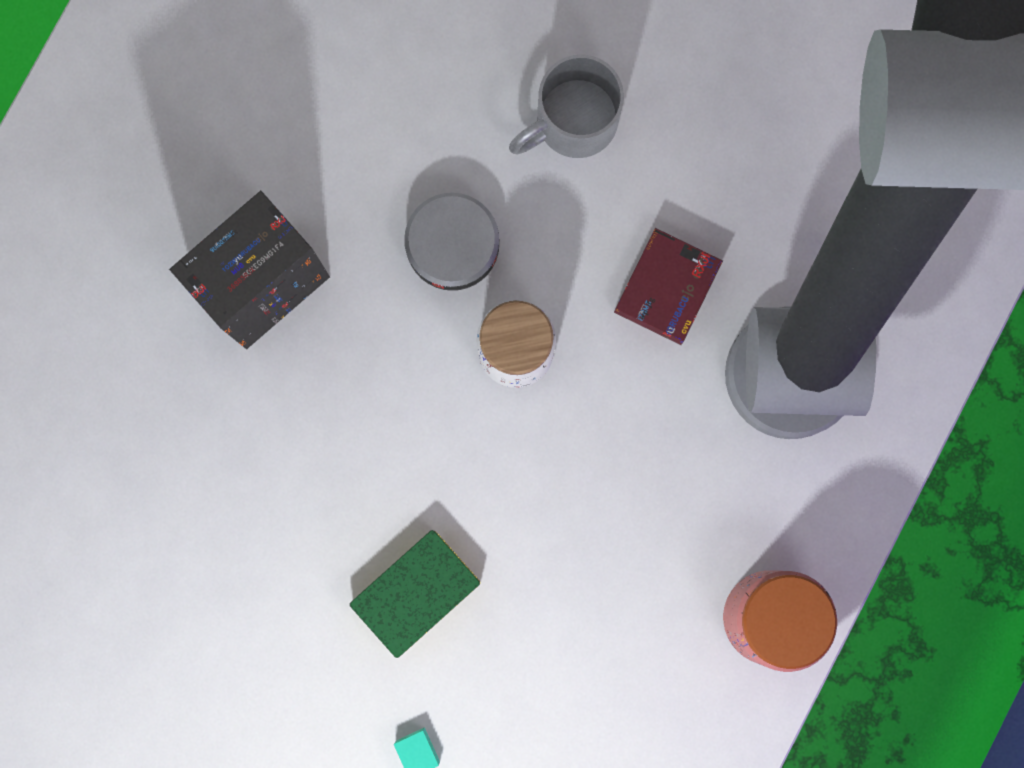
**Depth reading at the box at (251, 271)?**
5.3 feet

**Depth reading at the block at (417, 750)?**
5.6 feet

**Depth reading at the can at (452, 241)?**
5.7 feet

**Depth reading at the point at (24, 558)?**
5.7 feet

